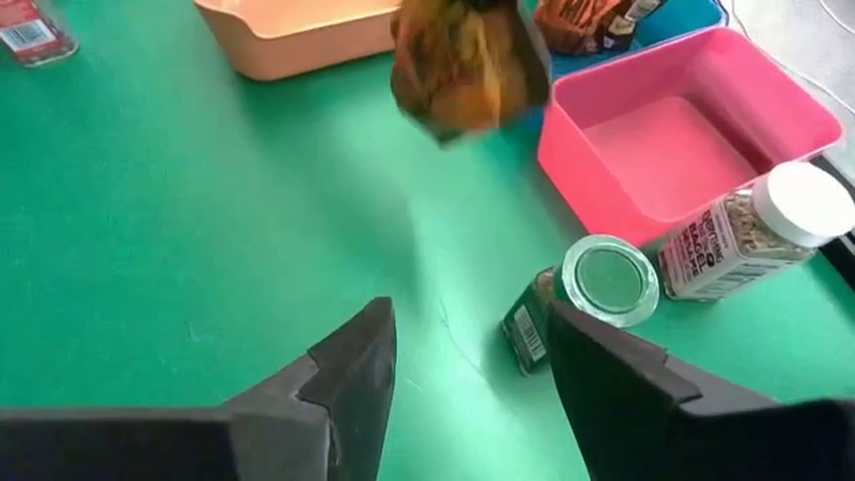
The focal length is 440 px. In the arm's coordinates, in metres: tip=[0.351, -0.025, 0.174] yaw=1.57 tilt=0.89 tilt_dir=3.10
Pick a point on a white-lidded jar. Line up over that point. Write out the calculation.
White-lidded jar: pixel (762, 229)
Going straight down, the gripper lands at: (436, 419)
Offset right in the image ~ 0.170 m
Offset up in the image ~ 0.085 m
Image right, in the arm's axes = (cos(yaw), sin(yaw)) = (cos(1.57), sin(1.57)) = (0.001, 1.000)
Image up, in the arm's axes = (-sin(yaw), cos(yaw)) = (-1.000, 0.001)
Move = offset right * image right + offset up * image up = 0.170 * (0.001, 1.000) + 0.085 * (-1.000, 0.001) = (-0.085, 0.170) m
Goal = tip + move = (0.351, -0.025) + (-0.085, 0.170) = (0.266, 0.145) m
Length of the move = sqrt((-0.085)**2 + 0.170**2) = 0.190 m
Already lined up (within 0.02 m)? 0.190 >= 0.02, so no
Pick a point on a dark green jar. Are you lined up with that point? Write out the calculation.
Dark green jar: pixel (596, 289)
Going straight down, the gripper lands at: (436, 419)
Offset right in the image ~ 0.063 m
Offset up in the image ~ 0.039 m
Image right, in the arm's axes = (cos(yaw), sin(yaw)) = (cos(1.57), sin(1.57)) = (0.001, 1.000)
Image up, in the arm's axes = (-sin(yaw), cos(yaw)) = (-1.000, 0.001)
Move = offset right * image right + offset up * image up = 0.063 * (0.001, 1.000) + 0.039 * (-1.000, 0.001) = (-0.039, 0.063) m
Goal = tip + move = (0.351, -0.025) + (-0.039, 0.063) = (0.312, 0.038) m
Length of the move = sqrt((-0.039)**2 + 0.063**2) = 0.074 m
Lined up (within 0.02 m)? 0.074 >= 0.02, so no
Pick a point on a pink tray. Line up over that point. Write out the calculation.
Pink tray: pixel (695, 134)
Going straight down, the gripper lands at: (436, 419)
Offset right in the image ~ 0.225 m
Offset up in the image ~ 0.235 m
Image right, in the arm's axes = (cos(yaw), sin(yaw)) = (cos(1.57), sin(1.57)) = (0.001, 1.000)
Image up, in the arm's axes = (-sin(yaw), cos(yaw)) = (-1.000, 0.001)
Move = offset right * image right + offset up * image up = 0.225 * (0.001, 1.000) + 0.235 * (-1.000, 0.001) = (-0.235, 0.225) m
Goal = tip + move = (0.351, -0.025) + (-0.235, 0.225) = (0.116, 0.200) m
Length of the move = sqrt((-0.235)**2 + 0.225**2) = 0.325 m
Already lined up (within 0.02 m)? 0.325 >= 0.02, so no
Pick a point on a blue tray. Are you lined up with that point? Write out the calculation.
Blue tray: pixel (686, 19)
Going straight down, the gripper lands at: (436, 419)
Offset right in the image ~ 0.212 m
Offset up in the image ~ 0.319 m
Image right, in the arm's axes = (cos(yaw), sin(yaw)) = (cos(1.57), sin(1.57)) = (0.001, 1.000)
Image up, in the arm's axes = (-sin(yaw), cos(yaw)) = (-1.000, 0.001)
Move = offset right * image right + offset up * image up = 0.212 * (0.001, 1.000) + 0.319 * (-1.000, 0.001) = (-0.319, 0.212) m
Goal = tip + move = (0.351, -0.025) + (-0.319, 0.212) = (0.032, 0.187) m
Length of the move = sqrt((-0.319)**2 + 0.212**2) = 0.383 m
Lined up (within 0.02 m)? 0.383 >= 0.02, so no
